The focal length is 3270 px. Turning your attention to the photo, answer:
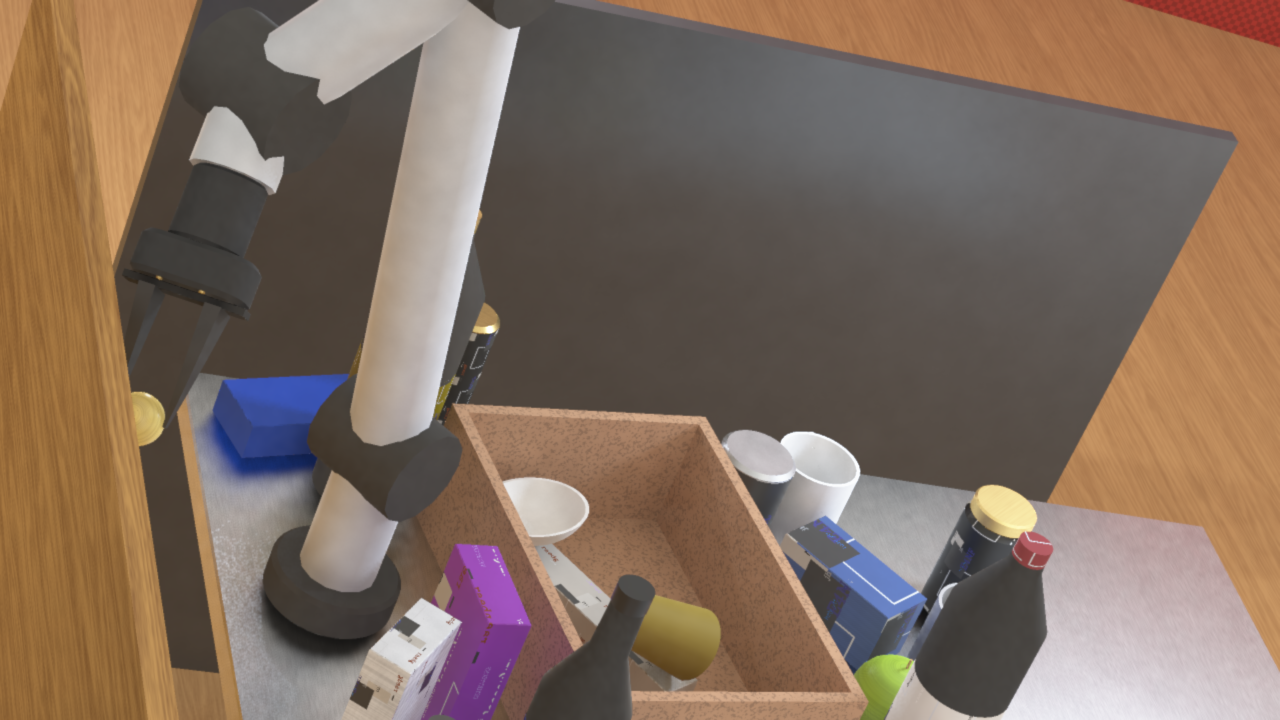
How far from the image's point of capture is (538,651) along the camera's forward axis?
273.2 cm

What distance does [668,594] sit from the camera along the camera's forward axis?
9.804 ft

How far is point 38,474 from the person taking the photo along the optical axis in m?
2.438

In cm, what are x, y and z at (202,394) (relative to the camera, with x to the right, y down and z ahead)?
(-40.0, 3.2, 299.1)

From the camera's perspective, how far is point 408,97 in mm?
3231

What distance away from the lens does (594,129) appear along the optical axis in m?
3.302

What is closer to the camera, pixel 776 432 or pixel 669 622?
pixel 669 622

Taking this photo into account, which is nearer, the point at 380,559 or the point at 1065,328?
the point at 380,559

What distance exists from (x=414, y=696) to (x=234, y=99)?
19.45 inches

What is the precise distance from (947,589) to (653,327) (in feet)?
2.018

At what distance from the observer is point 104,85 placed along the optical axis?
455.8 centimetres

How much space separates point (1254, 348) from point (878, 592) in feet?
7.435

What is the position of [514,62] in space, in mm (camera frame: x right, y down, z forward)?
(-124, -294, 3232)

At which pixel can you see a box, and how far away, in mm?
[479,633], 2584 mm

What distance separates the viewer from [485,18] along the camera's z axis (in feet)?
7.812

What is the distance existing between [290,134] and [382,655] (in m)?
0.407

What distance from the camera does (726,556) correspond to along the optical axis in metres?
2.958

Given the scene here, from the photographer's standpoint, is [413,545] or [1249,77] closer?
[413,545]
